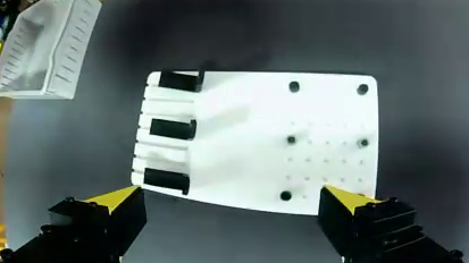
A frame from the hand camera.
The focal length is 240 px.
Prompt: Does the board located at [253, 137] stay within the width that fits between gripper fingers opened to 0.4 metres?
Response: Yep.

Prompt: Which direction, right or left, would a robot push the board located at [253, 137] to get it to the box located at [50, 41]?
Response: Left.

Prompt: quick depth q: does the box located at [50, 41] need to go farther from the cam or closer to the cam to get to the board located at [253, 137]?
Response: Closer.

